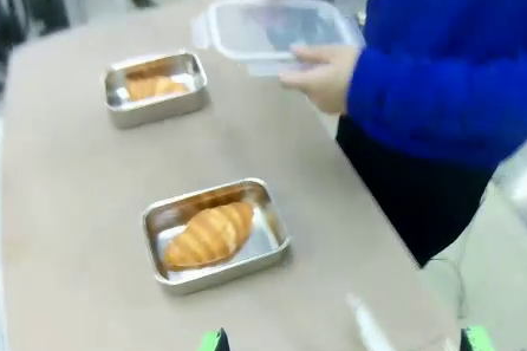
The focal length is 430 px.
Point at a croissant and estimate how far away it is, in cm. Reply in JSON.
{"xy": [216, 232], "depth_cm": 56.2}
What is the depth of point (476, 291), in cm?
159.4
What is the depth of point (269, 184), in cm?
66.8
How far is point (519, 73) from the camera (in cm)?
41.5
